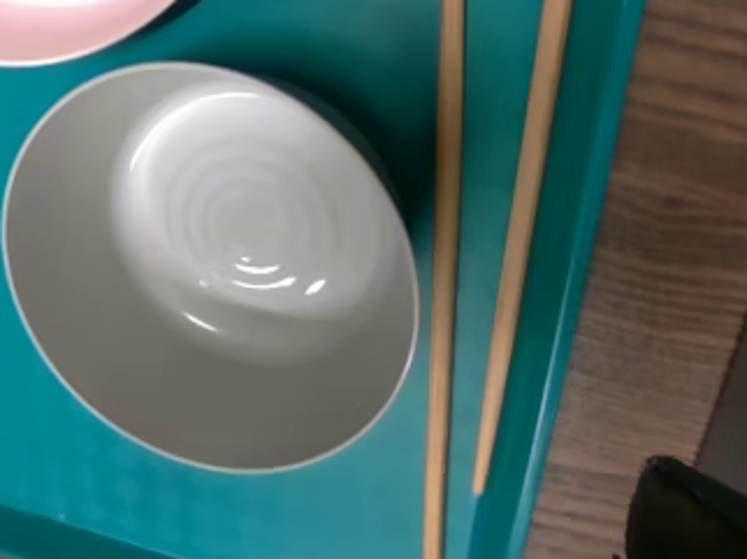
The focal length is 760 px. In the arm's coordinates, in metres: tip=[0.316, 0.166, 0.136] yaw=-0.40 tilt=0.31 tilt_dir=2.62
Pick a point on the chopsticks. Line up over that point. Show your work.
Chopsticks: pixel (448, 223)
Going straight down, the gripper lands at: (418, 166)
Gap right in the image ≈ 0.010 m
Gap up in the image ≈ -0.015 m
Image right, in the arm's axes = (cos(yaw), sin(yaw)) = (cos(-0.40), sin(-0.40)) = (0.921, -0.389)
Image up, in the arm's axes = (-sin(yaw), cos(yaw)) = (0.389, 0.921)
Move = gap right × image right + gap up × image up = 0.010 × (0.921, -0.389) + (-0.015) × (0.389, 0.921) = (0.003, -0.018) m
New position = tip + move = (0.316, 0.166) + (0.003, -0.018) = (0.319, 0.148) m
Distance to move = √(0.003² + (-0.018)²) = 0.018 m
Already lined up (within 0.02 m)? 0.018 < 0.02, so yes
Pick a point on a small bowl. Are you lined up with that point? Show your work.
Small bowl: pixel (216, 272)
Going straight down, the gripper lands at: (418, 166)
Gap right in the image ≈ -0.063 m
Gap up in the image ≈ -0.042 m
Image right, in the arm's axes = (cos(yaw), sin(yaw)) = (cos(-0.40), sin(-0.40)) = (0.921, -0.389)
Image up, in the arm's axes = (-sin(yaw), cos(yaw)) = (0.389, 0.921)
Move = gap right × image right + gap up × image up = -0.063 × (0.921, -0.389) + (-0.042) × (0.389, 0.921) = (-0.074, -0.014) m
New position = tip + move = (0.316, 0.166) + (-0.074, -0.014) = (0.242, 0.152) m
Distance to move = √((-0.074)² + (-0.014)²) = 0.075 m
Lined up (within 0.02 m)? 0.075 ≥ 0.02, so no
